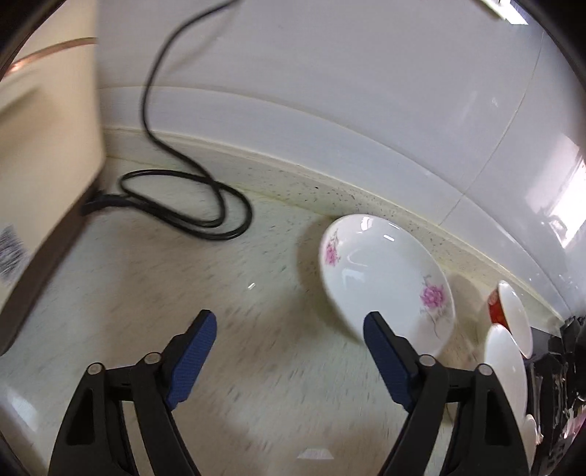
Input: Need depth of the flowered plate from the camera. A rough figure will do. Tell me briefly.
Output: 8 in, roughly.
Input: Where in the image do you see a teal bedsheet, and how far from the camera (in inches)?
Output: I'd need a view that shows the teal bedsheet, and this one doesn't.
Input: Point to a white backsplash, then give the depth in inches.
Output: (366, 110), 6 in
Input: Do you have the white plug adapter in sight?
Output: no
